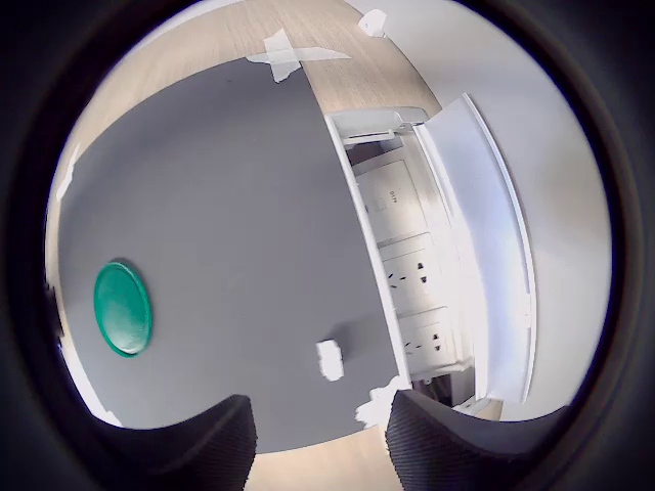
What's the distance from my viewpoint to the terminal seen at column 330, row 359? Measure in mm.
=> 207 millimeters
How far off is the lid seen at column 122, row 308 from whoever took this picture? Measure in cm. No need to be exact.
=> 17 centimeters
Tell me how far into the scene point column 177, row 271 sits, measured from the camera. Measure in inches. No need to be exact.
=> 8 inches
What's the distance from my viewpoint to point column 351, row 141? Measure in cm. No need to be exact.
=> 24 centimeters
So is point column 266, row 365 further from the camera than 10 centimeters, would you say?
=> Yes
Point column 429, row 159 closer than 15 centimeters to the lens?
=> No
